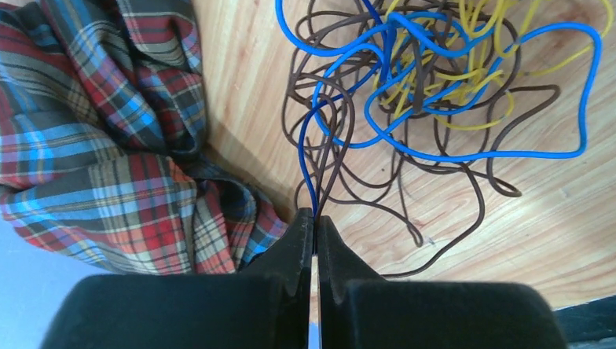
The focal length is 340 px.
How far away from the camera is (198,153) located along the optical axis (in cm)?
30.3

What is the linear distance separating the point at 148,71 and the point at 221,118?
0.203 ft

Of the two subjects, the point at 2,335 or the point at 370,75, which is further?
the point at 2,335

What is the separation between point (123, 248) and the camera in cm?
23.4

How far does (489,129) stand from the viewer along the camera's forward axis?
16.0cm

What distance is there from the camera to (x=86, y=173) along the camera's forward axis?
227mm

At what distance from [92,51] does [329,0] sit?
164 mm

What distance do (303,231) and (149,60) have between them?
8.18 inches

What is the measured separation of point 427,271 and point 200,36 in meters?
0.232

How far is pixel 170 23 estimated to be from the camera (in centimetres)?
22.5

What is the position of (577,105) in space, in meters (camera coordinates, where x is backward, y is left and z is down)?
(-0.135, -0.111, -0.028)

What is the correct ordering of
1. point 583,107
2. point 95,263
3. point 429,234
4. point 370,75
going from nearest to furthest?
point 583,107 → point 370,75 → point 429,234 → point 95,263

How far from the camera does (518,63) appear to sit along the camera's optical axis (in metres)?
0.138

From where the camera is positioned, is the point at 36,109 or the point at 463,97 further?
the point at 36,109

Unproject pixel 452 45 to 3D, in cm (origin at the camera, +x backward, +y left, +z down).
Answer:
(-14.7, -6.4, -5.7)

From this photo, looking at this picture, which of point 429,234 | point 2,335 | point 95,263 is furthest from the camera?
point 2,335

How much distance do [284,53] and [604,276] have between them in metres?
0.211

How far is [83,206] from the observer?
22.9 centimetres

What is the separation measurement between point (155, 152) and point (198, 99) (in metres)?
0.053

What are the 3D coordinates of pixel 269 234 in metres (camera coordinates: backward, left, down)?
(-0.256, 0.029, 0.045)

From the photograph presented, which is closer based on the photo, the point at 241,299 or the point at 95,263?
the point at 241,299

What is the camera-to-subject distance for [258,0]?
0.656 ft

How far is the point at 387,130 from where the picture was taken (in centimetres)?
16.6
